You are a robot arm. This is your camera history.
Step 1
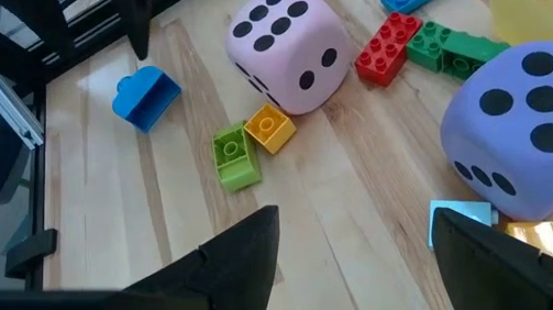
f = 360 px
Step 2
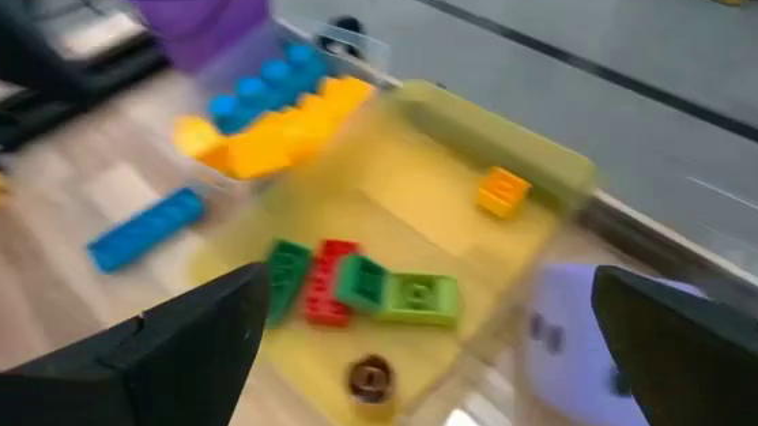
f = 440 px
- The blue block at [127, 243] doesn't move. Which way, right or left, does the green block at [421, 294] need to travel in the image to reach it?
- Left.
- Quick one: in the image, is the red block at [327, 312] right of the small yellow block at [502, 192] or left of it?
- Left.
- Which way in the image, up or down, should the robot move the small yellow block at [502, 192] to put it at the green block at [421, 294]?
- Down.
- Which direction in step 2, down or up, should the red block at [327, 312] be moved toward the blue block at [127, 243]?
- Up.
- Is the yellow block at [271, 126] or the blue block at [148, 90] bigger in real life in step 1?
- The blue block.
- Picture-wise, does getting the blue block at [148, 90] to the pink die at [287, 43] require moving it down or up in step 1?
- Up.
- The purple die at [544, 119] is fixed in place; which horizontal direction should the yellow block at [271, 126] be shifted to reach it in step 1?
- Right.
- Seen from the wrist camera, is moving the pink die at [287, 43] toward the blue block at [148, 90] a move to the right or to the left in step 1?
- Left.
